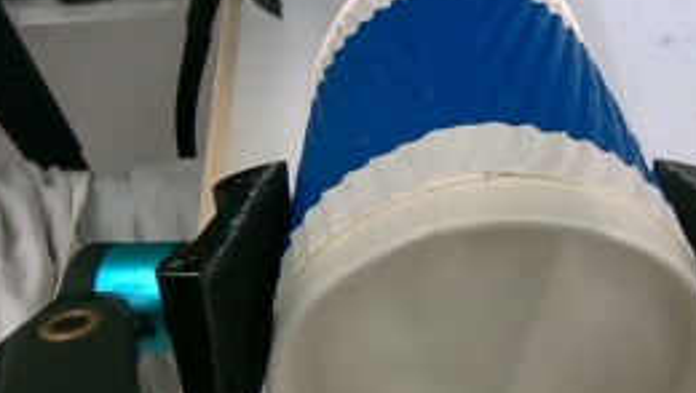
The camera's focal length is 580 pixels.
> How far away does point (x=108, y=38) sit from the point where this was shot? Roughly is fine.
Roughly 1.42 m.
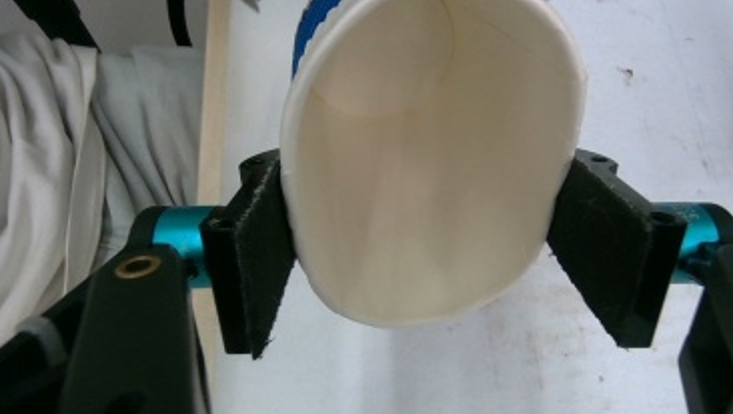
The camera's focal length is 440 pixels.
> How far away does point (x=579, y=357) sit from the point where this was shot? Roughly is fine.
Roughly 0.23 m.
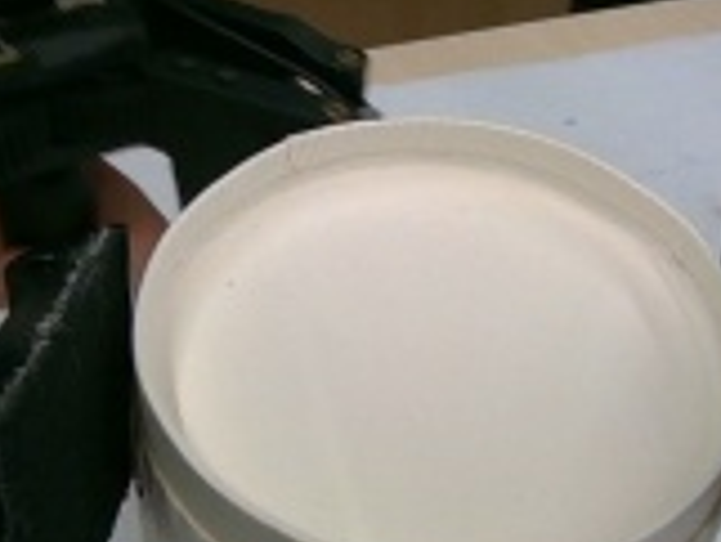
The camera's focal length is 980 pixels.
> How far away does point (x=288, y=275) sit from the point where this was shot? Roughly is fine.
Roughly 0.10 m.
